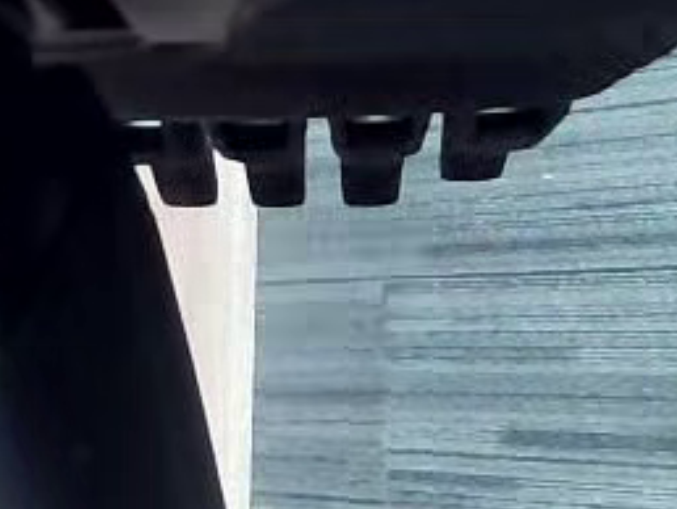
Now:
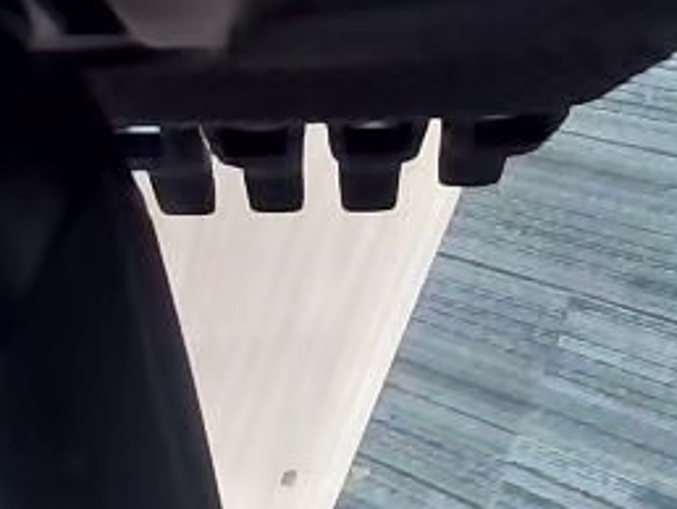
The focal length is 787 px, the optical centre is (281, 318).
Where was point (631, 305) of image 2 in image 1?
[436, 273]
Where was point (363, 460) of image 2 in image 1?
[260, 497]
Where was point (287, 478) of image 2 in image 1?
out of view
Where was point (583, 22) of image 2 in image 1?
on the gripper
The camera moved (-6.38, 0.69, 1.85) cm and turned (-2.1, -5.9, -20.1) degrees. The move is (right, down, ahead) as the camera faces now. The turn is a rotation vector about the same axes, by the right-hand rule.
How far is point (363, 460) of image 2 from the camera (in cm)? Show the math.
In image 1: (260, 497)
Lens distortion: small
Without the rotation = (260, 497) rotated by (2.1, 5.9, 20.1) degrees = (285, 463)
Disparity in x = 285 - 363 = -78 px
Pixels from centre = 285 - 281 = 4 px
Depth = (focal length * move right - pixels from centre * move ahead) / disparity = (787 * (-6.38) - 4 * 1.85) / (-78) = (-5021.06 - 7.4) / (-78) = -5028.46 / (-78) = 64.5 cm
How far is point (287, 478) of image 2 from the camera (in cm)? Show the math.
In image 1: out of view, so can't triangulate
Depth ~ 60.8 cm
